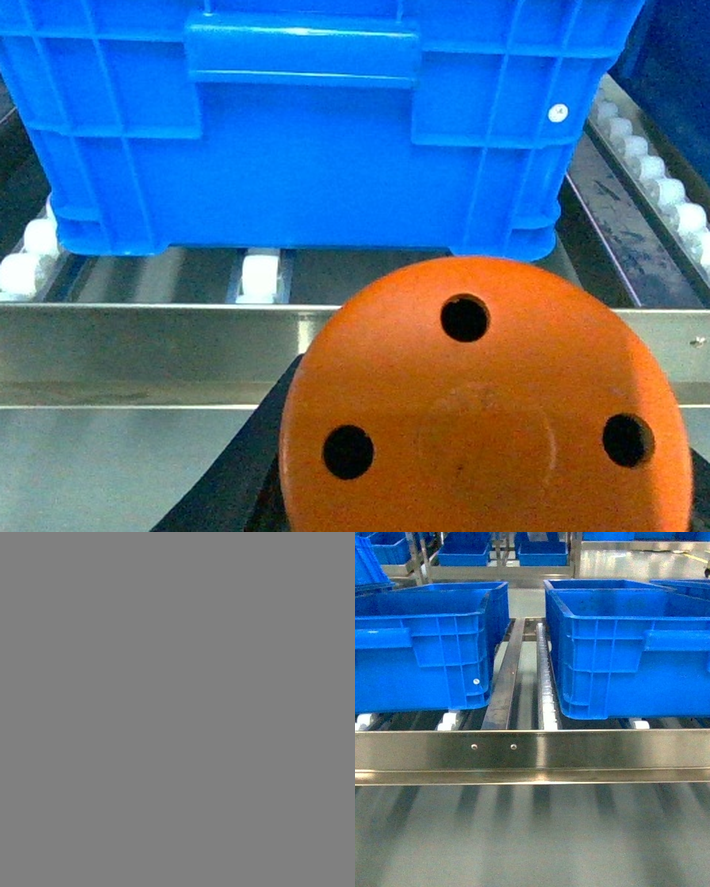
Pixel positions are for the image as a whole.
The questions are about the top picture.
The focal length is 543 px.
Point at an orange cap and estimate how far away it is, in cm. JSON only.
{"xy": [484, 435], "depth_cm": 6.3}
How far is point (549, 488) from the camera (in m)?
0.062
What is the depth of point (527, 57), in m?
0.257
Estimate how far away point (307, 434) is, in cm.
6.5
